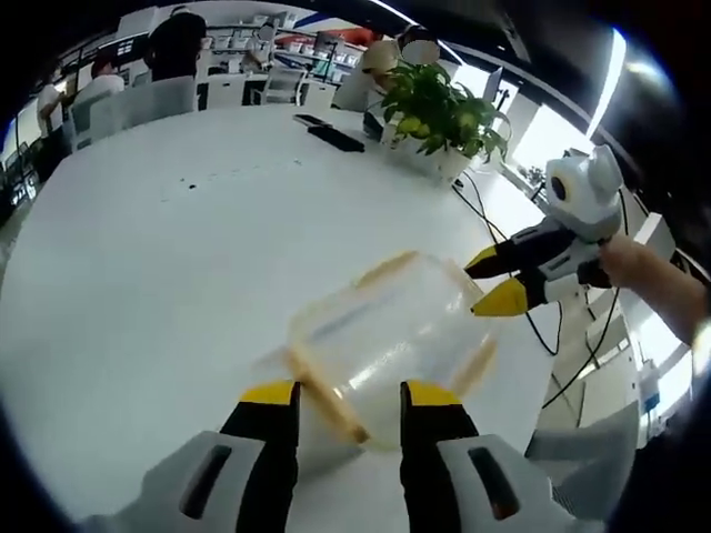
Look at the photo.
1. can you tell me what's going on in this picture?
a gripper with yellow-tipped jaws is over a white table with a clear, tan-edged item on it, while a hand holds a second gripper on the right and people are in the office behind.
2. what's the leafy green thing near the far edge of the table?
a potted plant
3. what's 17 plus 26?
43
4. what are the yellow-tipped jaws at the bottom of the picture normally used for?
gripping and picking things up
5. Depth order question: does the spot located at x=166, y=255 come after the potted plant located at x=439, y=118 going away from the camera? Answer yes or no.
no
